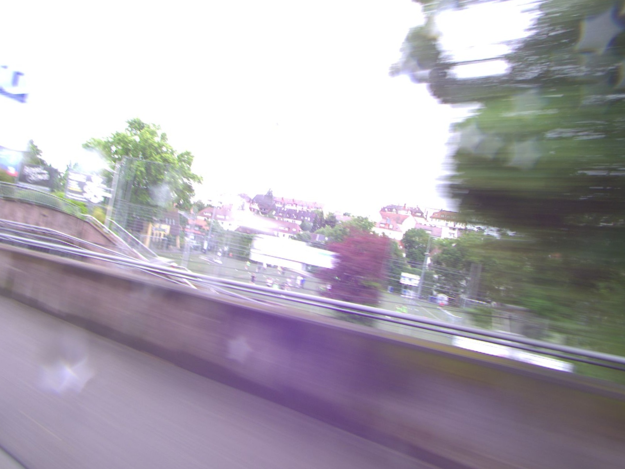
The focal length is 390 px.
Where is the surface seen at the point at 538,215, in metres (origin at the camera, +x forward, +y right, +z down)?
(3.92, 2.23, -0.18)

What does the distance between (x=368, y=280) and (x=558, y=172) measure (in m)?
18.1

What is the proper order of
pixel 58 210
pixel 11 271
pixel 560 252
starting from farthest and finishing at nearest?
pixel 58 210 → pixel 11 271 → pixel 560 252

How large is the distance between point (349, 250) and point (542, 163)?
19.1 metres

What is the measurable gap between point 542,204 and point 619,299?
4.42ft

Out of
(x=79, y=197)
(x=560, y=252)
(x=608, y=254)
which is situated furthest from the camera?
(x=79, y=197)

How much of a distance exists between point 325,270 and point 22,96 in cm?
1656

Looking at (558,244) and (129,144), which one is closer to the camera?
(558,244)

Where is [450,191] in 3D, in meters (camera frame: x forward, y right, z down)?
(3.23, 1.13, -0.34)

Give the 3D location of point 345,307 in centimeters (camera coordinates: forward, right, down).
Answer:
(2128, 178, 389)

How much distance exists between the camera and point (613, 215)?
3798mm

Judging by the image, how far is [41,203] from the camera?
20711 millimetres

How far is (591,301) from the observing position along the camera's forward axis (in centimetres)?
387

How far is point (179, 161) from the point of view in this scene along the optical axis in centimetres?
6370

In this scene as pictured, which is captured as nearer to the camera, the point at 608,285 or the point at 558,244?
the point at 608,285

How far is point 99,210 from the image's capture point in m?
26.1

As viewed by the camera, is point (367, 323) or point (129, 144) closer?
point (367, 323)

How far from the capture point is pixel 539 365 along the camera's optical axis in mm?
16939

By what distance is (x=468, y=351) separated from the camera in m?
20.1

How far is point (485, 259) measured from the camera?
361 cm

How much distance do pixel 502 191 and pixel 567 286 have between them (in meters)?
1.77

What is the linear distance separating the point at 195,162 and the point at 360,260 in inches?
1999

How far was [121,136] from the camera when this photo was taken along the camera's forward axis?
53.2 m
